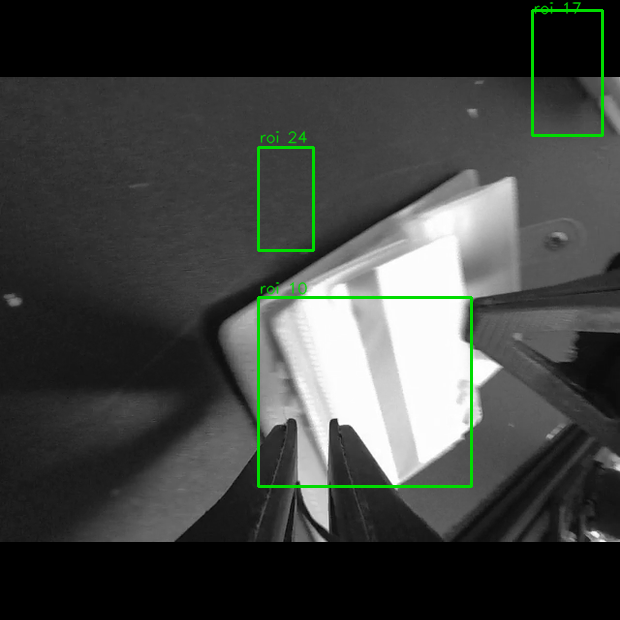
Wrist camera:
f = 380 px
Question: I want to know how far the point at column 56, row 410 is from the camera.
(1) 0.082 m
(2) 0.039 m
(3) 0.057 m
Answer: (1) 0.082 m

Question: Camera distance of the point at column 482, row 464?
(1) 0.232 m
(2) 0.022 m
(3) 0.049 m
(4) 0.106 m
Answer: (1) 0.232 m

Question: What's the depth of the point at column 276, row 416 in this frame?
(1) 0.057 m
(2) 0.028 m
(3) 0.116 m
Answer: (3) 0.116 m

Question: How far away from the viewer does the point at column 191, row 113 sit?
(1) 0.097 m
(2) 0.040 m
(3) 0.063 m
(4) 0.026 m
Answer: (1) 0.097 m

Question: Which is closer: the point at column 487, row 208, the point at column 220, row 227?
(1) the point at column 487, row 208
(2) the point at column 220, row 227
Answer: (2) the point at column 220, row 227

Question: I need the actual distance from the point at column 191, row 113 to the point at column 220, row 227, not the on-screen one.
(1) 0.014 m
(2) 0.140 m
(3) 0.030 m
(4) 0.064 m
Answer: (3) 0.030 m

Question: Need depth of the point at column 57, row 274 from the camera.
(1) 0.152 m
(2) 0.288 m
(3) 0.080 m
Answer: (3) 0.080 m

